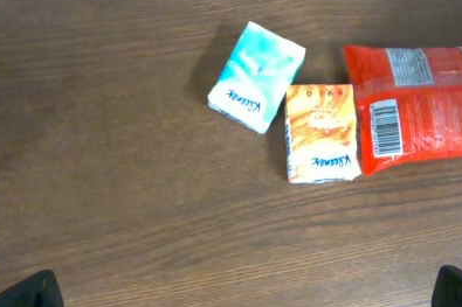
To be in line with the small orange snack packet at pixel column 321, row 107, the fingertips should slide 0.055 m to the right.
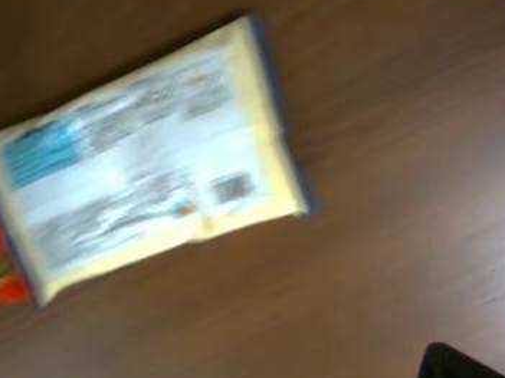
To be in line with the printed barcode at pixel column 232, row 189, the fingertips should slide 0.026 m to the right.
